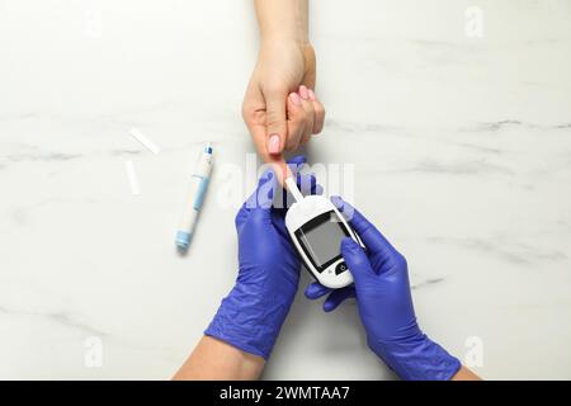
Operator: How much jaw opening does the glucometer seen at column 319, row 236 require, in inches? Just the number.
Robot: 2.2
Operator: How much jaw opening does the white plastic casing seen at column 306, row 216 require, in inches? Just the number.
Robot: 2.2
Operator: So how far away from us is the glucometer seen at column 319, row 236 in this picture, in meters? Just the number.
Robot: 0.845
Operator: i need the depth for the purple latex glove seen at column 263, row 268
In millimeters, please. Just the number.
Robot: 864
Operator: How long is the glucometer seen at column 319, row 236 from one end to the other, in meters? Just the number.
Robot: 0.120
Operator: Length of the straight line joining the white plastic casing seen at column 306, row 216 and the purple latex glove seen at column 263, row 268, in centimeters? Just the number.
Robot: 7.1
